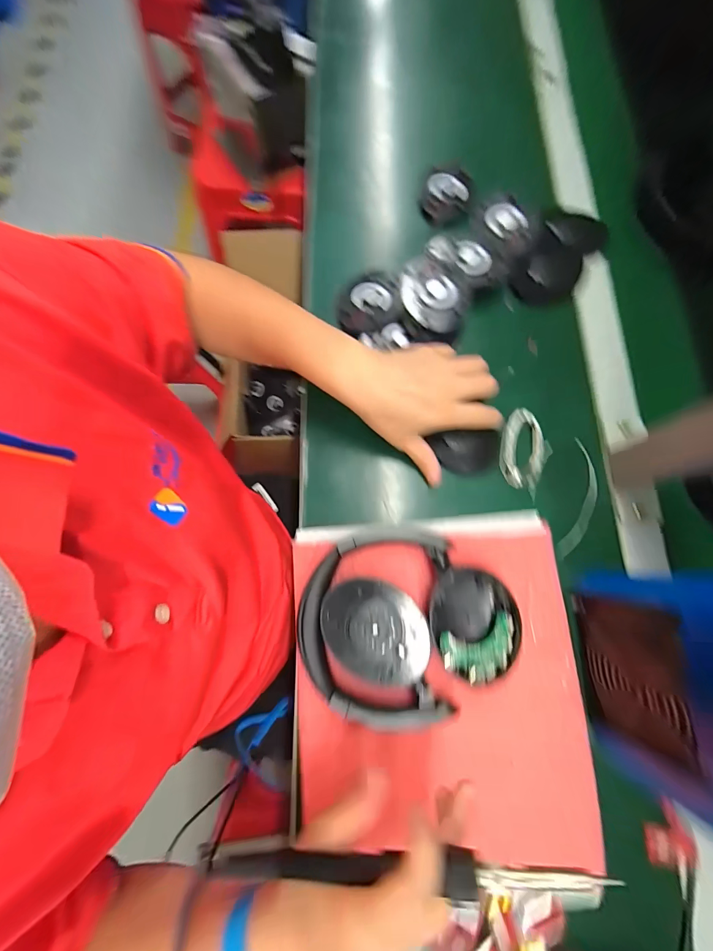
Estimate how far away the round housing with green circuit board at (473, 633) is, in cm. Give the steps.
Edge pixels: (473, 568), (473, 685)
Actual span ≈ 9.6 cm
Span in pixels = 685 - 568 = 117 px
Focal length ≈ 350 px
Distance from the camera = focal length · actual span / span in pixels = 350 · 9.6 / 117 = 28.7 cm
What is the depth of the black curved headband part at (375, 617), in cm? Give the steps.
Edge pixels: (378, 528), (379, 730)
Actual span ≈ 16.5 cm
Span in pixels = √((379 - 378)² + (730 - 528)²) = 202 px
Distance from the camera = focal length · actual span / span in pixels = 350 · 16.5 / 202 = 28.6 cm
